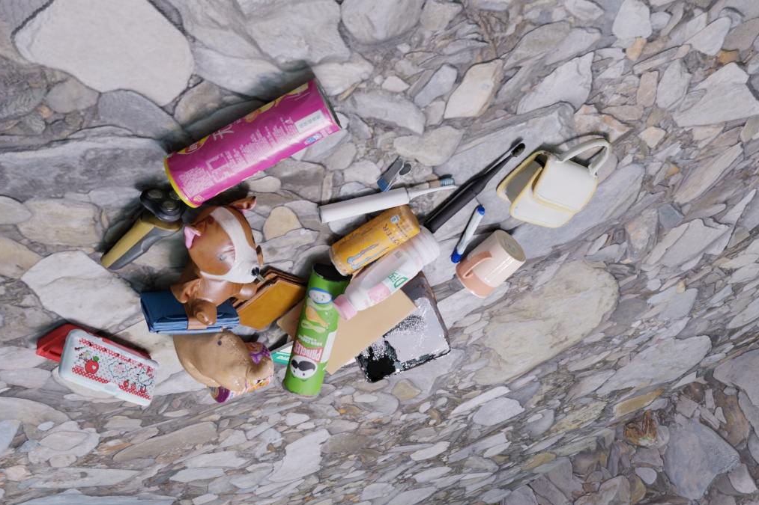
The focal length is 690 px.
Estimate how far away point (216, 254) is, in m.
0.908
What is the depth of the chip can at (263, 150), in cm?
83.9
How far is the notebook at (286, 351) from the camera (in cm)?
139.2
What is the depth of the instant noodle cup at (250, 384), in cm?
126.5
